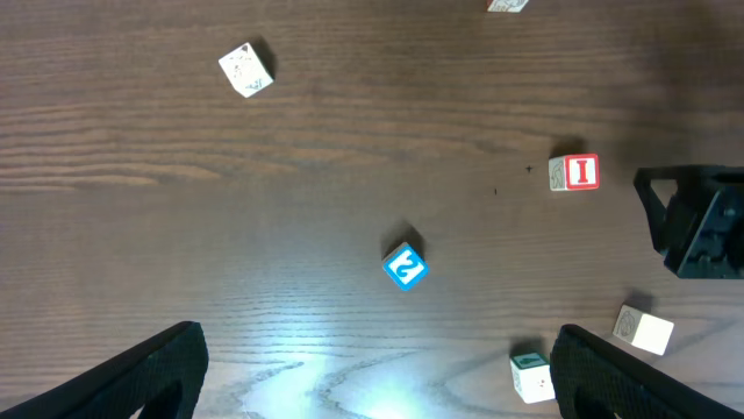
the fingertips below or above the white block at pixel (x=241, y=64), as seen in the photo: below
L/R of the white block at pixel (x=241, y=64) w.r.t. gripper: left
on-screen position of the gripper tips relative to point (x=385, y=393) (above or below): above
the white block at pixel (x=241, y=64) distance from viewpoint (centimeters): 32
